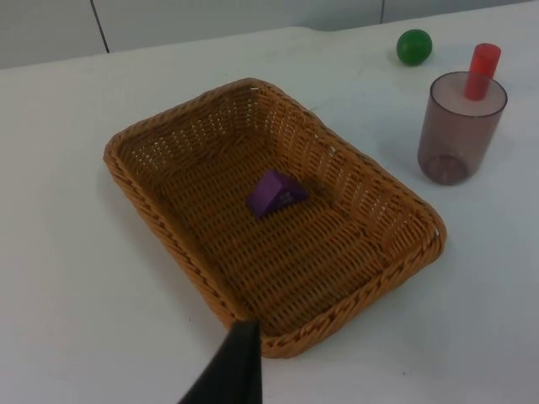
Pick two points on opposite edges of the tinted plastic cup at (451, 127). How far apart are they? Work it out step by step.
Real size ≈ 6.6 cm
Edge pixels: (424, 119), (491, 139)
Size in the image = √((491 − 424)² + (139 − 119)²) = 70 px
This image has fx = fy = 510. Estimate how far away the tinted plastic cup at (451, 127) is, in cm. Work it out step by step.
Depth = focal length × real size ÷ size in the image = 510 × 6.6 ÷ 70 = 48.1 cm
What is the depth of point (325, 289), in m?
0.464
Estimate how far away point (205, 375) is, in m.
0.119
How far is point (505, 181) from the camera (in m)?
0.544
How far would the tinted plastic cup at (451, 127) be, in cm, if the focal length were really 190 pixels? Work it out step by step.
Depth = focal length × real size ÷ size in the image = 190 × 6.6 ÷ 70 = 17.9 cm
